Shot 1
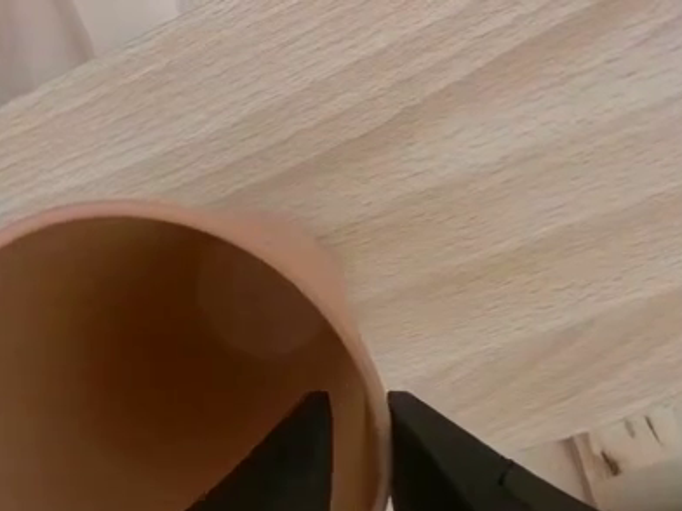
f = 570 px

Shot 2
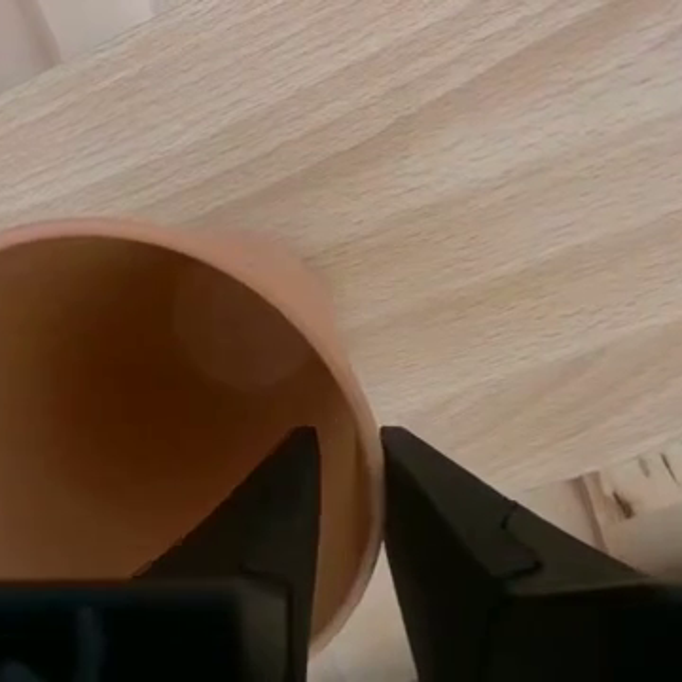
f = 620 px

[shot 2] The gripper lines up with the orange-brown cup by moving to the left.
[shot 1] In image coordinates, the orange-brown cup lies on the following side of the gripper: left.
